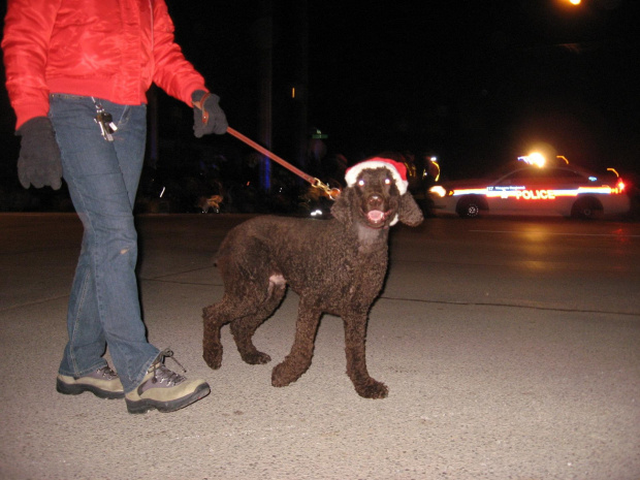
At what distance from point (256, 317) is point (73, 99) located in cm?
174

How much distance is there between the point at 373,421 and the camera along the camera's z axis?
2.89 m

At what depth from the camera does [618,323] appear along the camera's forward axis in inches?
187

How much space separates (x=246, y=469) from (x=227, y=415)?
55 cm

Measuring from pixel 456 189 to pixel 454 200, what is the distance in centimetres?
32

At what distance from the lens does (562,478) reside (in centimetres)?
236

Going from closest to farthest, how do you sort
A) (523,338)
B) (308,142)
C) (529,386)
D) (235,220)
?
(529,386)
(523,338)
(235,220)
(308,142)

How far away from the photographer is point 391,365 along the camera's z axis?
12.3 ft

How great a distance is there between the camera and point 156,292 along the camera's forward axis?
591 centimetres

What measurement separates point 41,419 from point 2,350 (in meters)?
1.33

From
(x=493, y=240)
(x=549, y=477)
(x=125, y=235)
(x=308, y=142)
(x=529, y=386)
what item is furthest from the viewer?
(x=308, y=142)

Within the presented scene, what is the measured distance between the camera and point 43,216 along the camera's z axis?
48.4 feet

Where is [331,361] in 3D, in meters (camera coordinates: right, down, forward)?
(0.08, 0.78, 3.84)

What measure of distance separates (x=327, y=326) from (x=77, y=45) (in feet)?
9.29

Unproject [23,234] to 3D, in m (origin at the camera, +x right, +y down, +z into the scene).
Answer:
(-5.24, -0.09, 10.52)

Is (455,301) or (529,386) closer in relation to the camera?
(529,386)

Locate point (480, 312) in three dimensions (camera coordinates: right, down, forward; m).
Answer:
(1.39, 0.63, 5.16)

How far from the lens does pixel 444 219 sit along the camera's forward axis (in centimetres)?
1534

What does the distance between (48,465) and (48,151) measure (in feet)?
4.27

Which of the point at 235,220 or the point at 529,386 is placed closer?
the point at 529,386

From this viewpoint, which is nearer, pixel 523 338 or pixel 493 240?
pixel 523 338

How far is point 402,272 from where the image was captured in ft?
23.4

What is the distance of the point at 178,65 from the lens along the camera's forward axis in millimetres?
3156
